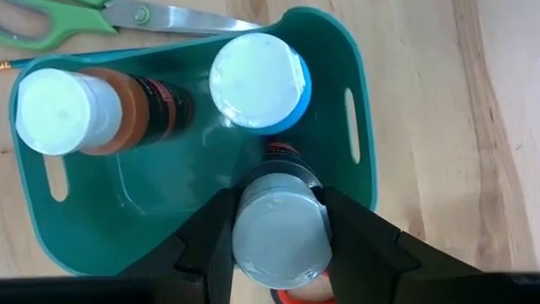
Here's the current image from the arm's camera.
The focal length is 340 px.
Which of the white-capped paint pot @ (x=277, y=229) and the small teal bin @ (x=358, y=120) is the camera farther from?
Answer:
The small teal bin.
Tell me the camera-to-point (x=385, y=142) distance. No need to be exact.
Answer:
Around 20 cm.
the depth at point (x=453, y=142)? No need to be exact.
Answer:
Around 19 cm.
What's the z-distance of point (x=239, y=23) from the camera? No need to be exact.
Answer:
Around 19 cm.
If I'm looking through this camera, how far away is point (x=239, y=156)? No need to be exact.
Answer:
Around 20 cm.
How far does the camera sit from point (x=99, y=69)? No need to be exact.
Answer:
Around 12 cm.
